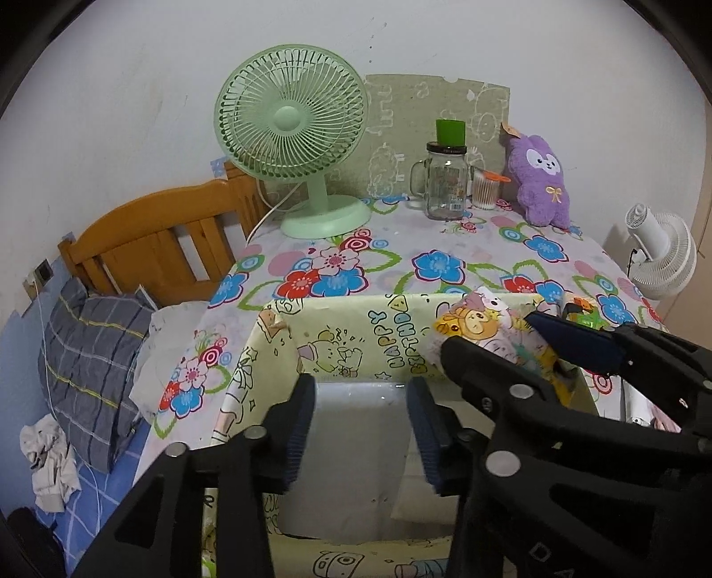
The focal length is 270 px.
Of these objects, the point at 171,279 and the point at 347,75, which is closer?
the point at 347,75

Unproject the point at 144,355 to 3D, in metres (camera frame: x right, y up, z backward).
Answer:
(-0.517, -0.107, -0.506)

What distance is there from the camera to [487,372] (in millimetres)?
82

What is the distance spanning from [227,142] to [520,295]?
395mm

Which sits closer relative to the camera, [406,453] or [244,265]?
[406,453]

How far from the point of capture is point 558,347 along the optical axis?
0.105 meters

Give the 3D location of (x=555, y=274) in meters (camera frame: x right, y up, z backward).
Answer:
(0.288, 0.054, -0.325)

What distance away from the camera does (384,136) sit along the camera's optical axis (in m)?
0.478

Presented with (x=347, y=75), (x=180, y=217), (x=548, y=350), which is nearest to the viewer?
(x=548, y=350)

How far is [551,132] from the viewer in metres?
0.417

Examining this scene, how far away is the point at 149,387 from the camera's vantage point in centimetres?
33.4

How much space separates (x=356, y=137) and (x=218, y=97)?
0.679ft

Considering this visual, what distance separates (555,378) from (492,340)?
0.148 feet

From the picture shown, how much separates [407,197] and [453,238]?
7.76 inches

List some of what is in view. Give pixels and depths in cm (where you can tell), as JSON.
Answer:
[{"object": "small glass", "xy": [484, 190]}, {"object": "pale yellow cartoon-print fabric bin", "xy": [337, 337], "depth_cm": 18.4}, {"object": "green cap", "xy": [451, 133], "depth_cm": 35.8}, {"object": "flowered tablecloth", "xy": [445, 266], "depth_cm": 35.2}, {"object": "white clip fan", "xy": [663, 258]}, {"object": "green desk fan", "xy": [293, 133], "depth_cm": 28.9}]

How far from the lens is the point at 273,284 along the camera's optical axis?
1.174 feet

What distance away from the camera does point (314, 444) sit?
0.615 feet

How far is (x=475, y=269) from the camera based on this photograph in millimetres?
344
